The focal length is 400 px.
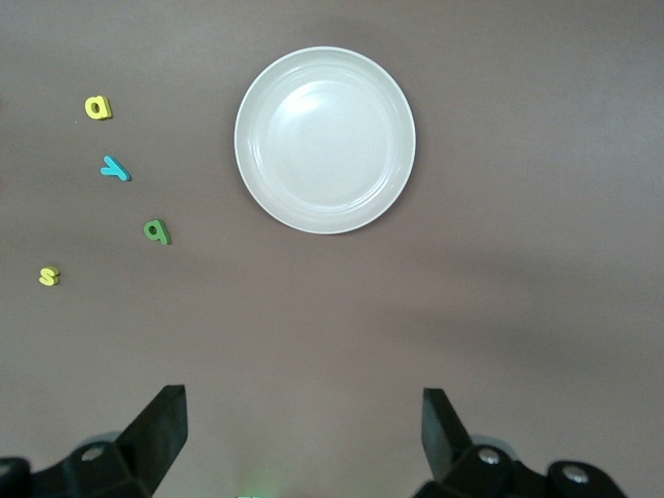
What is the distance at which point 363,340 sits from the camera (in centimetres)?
52.3

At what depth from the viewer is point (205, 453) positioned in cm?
59.8

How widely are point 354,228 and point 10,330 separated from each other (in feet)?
1.689

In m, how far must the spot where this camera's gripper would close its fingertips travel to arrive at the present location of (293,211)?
0.330

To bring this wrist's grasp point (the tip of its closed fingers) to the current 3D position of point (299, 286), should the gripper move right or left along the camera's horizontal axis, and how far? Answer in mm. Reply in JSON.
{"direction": "left", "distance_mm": 34}

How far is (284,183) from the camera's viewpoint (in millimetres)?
472

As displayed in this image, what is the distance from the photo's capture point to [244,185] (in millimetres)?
483

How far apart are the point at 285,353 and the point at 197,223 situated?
0.673 ft

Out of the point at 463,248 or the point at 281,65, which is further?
the point at 463,248

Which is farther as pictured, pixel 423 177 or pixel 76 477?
pixel 423 177

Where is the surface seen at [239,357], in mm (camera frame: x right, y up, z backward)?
(-130, -146, -548)

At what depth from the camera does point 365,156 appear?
456 mm

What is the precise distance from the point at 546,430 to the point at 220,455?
1.522 ft

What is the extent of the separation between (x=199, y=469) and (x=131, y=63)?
1.868 ft

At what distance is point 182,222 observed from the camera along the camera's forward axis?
0.503 metres

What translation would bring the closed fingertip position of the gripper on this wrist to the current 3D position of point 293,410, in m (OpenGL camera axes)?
(-0.048, -0.165, -0.399)

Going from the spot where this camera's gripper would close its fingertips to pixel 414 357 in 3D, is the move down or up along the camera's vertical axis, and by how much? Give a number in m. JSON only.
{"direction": "down", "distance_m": 0.080}

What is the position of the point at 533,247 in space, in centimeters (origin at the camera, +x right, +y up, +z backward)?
(23.5, 0.4, -47.2)

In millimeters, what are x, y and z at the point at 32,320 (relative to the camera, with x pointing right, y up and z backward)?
(-426, -98, -561)

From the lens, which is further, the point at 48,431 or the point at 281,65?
the point at 48,431

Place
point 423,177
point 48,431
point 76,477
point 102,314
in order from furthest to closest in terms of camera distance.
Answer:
1. point 48,431
2. point 102,314
3. point 423,177
4. point 76,477

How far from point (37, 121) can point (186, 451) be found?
0.494 meters

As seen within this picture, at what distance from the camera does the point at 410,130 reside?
43.0 centimetres

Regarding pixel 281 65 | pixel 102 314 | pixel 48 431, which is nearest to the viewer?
pixel 281 65

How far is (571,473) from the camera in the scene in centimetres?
9.5

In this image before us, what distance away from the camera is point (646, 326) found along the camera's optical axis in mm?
485

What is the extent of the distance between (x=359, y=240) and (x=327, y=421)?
26.7 cm
